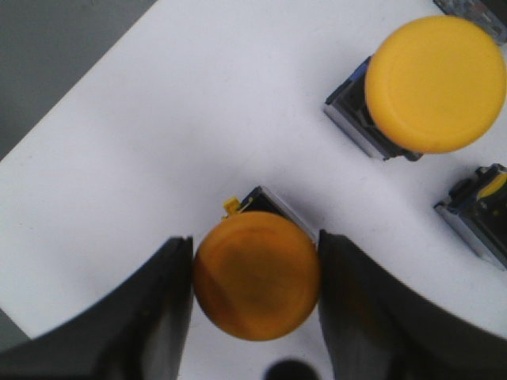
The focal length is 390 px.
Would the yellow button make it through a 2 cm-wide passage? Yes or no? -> No.
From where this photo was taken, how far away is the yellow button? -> 11.2 cm.
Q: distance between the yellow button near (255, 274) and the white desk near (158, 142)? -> 9.9 cm.
